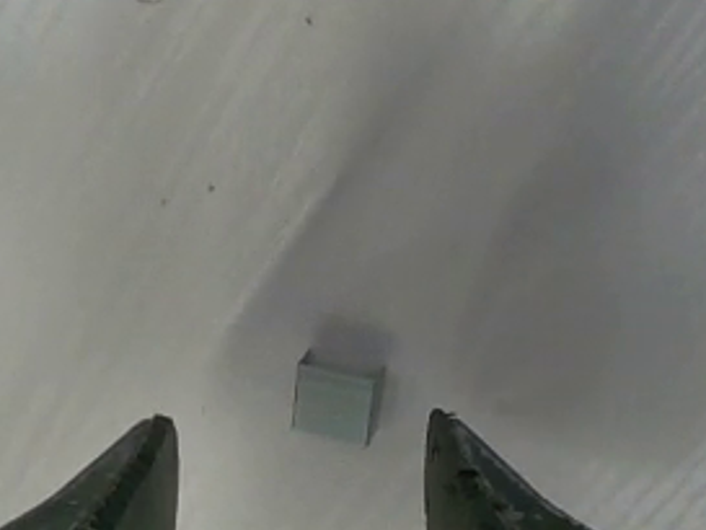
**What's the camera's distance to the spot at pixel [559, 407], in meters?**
0.152m

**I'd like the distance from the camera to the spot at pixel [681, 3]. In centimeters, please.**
13.0cm

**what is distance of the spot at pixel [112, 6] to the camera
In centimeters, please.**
15.0cm

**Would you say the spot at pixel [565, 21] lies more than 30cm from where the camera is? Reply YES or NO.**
NO

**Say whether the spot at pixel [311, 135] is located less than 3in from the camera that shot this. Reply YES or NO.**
NO

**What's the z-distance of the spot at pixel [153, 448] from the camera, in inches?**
4.9in

